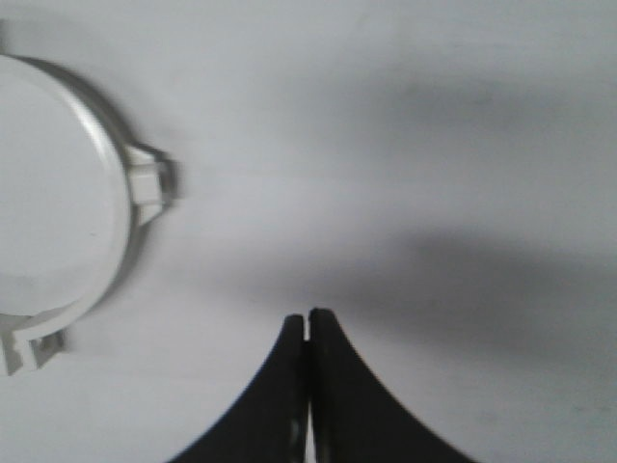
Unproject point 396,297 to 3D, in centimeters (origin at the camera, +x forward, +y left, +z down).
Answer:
(21.9, -4.2, 3.6)

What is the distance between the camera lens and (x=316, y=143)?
204 mm

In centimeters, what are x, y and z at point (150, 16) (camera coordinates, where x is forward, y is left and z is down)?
(19.6, 6.3, -8.3)

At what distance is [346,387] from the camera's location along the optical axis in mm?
80

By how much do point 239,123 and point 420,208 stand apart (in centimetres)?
8.7

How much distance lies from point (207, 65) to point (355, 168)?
76mm

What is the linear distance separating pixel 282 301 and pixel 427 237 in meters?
0.072

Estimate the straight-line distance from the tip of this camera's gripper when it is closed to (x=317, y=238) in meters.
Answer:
0.100

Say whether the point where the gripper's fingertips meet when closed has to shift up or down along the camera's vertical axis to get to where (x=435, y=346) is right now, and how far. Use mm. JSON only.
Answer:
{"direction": "down", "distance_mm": 27}

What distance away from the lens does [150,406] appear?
236mm

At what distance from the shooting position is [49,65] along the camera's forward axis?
0.202 meters

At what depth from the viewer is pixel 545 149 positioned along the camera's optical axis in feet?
0.663

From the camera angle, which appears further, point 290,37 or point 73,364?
point 73,364

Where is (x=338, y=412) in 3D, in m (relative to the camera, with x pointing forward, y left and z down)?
(0.073, -0.005, 0.029)

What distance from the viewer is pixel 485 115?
0.656 ft

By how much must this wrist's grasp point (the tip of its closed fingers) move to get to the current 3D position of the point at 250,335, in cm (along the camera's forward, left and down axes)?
(10.9, 2.9, 2.2)

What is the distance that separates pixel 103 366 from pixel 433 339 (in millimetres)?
159

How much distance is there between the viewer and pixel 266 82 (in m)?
0.199

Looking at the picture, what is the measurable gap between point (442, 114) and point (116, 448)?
225 millimetres

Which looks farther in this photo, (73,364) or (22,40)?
(73,364)

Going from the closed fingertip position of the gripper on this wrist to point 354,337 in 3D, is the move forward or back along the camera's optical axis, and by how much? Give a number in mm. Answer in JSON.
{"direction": "forward", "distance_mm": 107}

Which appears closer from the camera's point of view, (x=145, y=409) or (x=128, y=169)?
(x=128, y=169)

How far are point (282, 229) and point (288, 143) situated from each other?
0.125 feet

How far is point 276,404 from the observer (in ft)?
0.247

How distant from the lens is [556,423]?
0.229 metres
